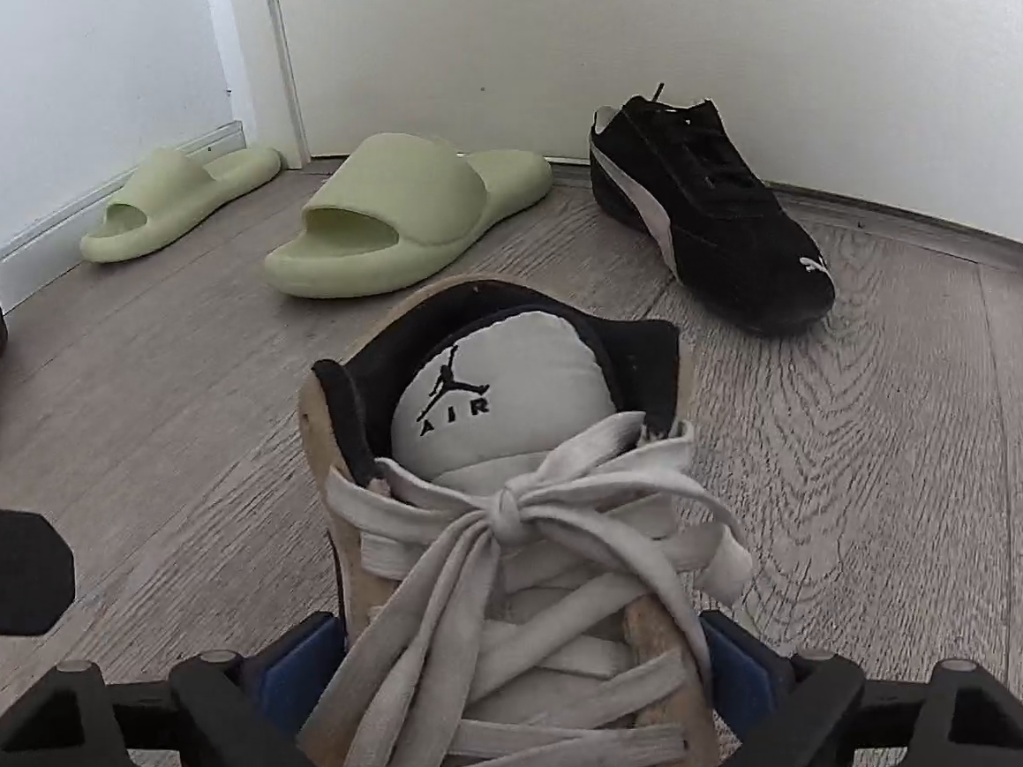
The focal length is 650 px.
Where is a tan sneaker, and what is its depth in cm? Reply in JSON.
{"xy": [501, 449], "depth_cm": 15.2}
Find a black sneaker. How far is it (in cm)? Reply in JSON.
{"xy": [668, 170], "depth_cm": 36.1}
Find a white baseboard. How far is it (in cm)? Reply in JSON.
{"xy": [41, 254], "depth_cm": 52.8}
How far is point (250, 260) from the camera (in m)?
0.494
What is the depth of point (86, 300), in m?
0.492
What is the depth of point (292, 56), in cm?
59.4
